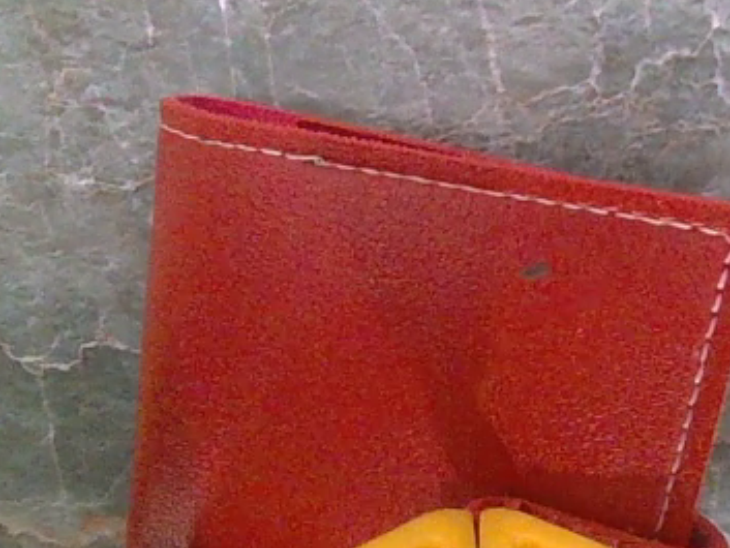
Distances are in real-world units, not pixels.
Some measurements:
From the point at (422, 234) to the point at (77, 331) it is 6.7 centimeters.
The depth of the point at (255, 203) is 10.1 centimeters.
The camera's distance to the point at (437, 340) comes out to 9.9 centimeters.
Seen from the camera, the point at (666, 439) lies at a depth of 9.5 centimeters.
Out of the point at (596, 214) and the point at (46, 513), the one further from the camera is the point at (46, 513).
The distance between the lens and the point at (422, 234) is 9.6 centimeters.
